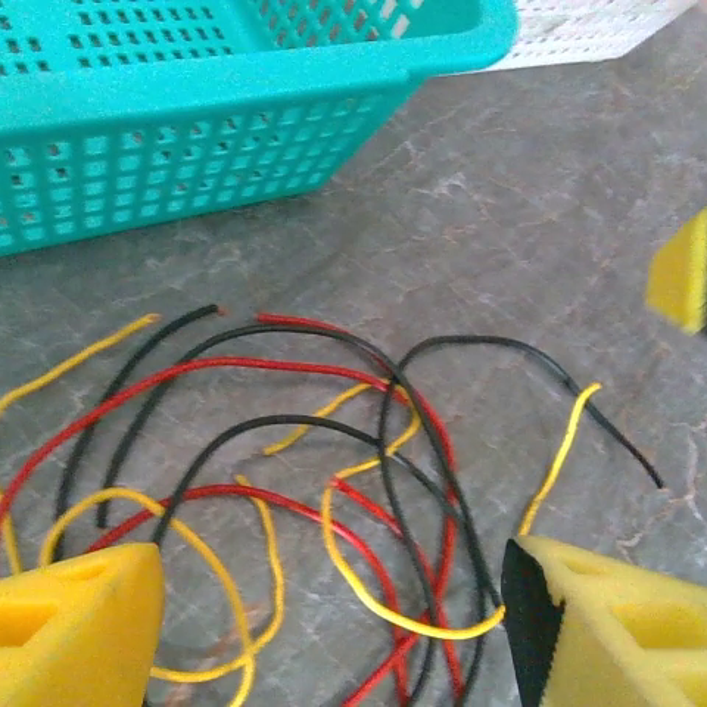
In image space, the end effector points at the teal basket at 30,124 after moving up.
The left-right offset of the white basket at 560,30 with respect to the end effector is 12.6 centimeters right.
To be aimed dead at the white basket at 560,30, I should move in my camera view up.
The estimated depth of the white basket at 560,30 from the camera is 31.9 centimeters.
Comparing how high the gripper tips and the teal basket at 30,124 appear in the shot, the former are lower.
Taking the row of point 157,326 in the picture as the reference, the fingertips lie below it.
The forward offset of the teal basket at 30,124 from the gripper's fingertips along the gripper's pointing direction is 6.4 centimeters.
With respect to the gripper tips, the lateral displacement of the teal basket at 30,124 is 6.6 centimeters left.
